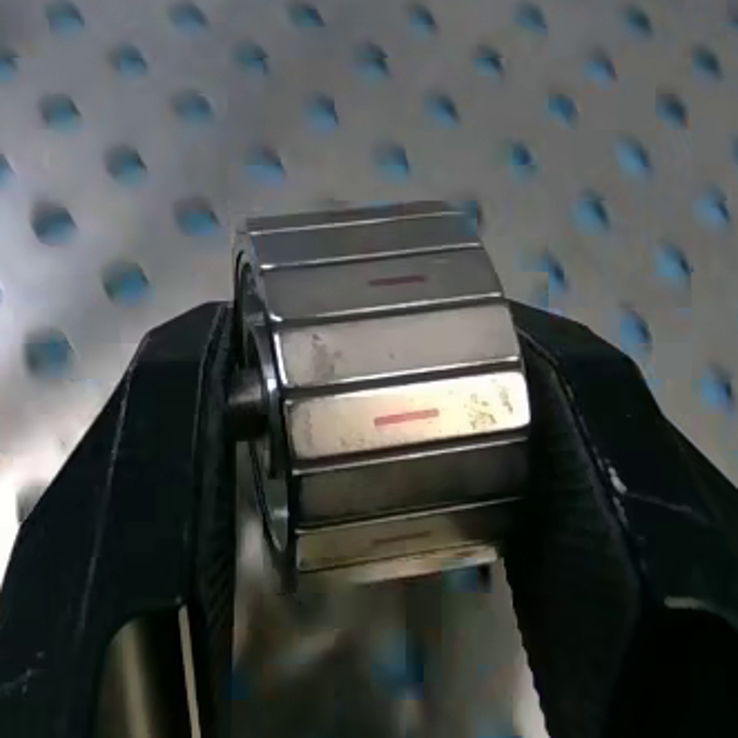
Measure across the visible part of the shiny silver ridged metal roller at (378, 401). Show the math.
Physical size ≈ 3.6 cm
Opposite edges: (360, 210), (395, 576)
Size in pixels = sqrt((395 - 360)^2 + (576 - 210)^2) = 368 px
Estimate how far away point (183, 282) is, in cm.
13.2
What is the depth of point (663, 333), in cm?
13.5
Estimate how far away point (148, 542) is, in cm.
6.3
